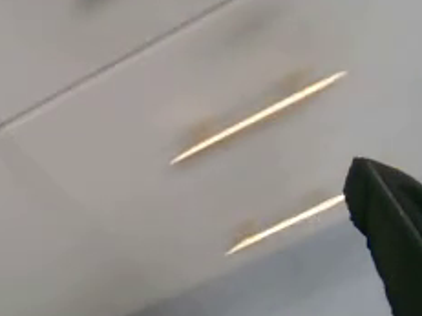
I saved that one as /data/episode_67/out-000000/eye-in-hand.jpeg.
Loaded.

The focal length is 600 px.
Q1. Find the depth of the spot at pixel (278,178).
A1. ~725 mm

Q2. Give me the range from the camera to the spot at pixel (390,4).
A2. ~591 mm

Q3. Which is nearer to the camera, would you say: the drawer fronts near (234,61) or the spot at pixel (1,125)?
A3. the spot at pixel (1,125)

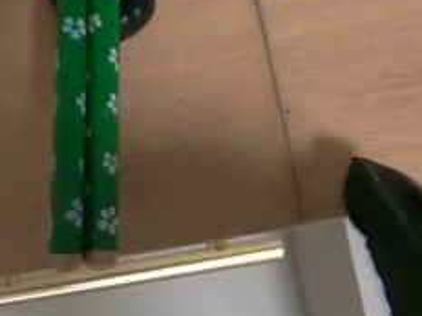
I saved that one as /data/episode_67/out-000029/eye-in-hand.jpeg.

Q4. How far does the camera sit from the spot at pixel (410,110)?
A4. ~166 mm

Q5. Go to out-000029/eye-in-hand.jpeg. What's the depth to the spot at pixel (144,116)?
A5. ~154 mm

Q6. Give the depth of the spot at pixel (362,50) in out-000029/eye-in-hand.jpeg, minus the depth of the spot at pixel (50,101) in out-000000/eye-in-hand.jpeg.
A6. -322 mm

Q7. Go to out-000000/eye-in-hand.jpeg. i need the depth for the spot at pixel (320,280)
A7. ~921 mm

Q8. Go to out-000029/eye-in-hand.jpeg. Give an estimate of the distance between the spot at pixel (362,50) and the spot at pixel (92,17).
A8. ~70 mm

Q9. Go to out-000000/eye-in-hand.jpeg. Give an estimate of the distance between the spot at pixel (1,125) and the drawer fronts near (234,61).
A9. ~217 mm

